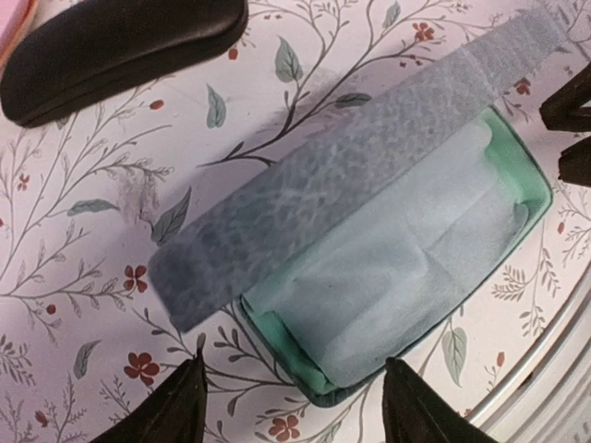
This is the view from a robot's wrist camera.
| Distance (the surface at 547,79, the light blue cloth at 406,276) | 17.8 centimetres |
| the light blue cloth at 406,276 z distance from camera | 13.5 centimetres |
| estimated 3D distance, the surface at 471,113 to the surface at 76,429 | 23.6 centimetres |
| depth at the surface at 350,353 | 13.1 centimetres |
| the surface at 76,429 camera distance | 12.7 centimetres |
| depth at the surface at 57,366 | 13.2 centimetres |
